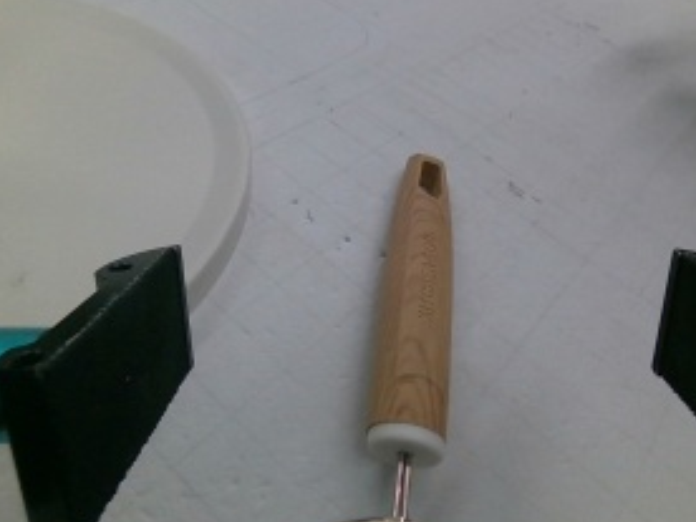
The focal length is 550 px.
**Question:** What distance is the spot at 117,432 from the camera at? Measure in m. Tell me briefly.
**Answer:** Roughly 0.07 meters from the viewpoint.

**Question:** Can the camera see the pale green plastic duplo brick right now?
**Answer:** No

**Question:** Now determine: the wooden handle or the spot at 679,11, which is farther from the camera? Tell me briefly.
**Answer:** Probably the spot at 679,11.

